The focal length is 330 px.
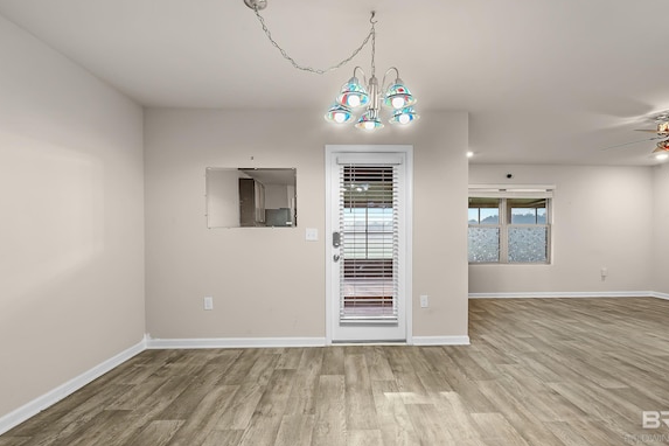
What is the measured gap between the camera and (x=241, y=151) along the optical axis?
3.51 meters

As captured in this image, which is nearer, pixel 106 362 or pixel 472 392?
pixel 472 392

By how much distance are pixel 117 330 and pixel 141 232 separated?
3.14 feet

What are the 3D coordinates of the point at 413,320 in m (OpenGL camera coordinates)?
(0.85, -1.03, -3.48)

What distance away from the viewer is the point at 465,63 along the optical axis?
245cm

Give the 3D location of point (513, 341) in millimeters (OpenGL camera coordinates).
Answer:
(2005, -1322, -3629)

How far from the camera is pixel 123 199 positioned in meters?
3.20

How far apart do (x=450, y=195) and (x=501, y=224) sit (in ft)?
11.5

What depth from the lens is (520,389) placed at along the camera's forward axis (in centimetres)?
254

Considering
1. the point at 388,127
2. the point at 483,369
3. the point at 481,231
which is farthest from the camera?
the point at 481,231

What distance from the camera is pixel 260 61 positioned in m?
2.48

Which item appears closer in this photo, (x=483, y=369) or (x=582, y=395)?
(x=582, y=395)

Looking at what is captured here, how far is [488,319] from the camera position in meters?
4.57

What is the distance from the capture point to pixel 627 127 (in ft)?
12.8

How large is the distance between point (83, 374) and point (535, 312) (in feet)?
18.2

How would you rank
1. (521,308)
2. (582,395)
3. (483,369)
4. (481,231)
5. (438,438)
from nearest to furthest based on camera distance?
(438,438) < (582,395) < (483,369) < (521,308) < (481,231)

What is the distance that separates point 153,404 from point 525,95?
404cm

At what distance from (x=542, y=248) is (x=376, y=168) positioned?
466cm

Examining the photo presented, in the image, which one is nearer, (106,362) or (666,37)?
(666,37)

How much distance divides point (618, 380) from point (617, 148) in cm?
377

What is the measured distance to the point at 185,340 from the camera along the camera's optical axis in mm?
3524

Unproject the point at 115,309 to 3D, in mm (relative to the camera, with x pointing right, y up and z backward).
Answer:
(-1990, -786, -3086)

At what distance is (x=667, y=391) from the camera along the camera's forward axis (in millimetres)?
2456
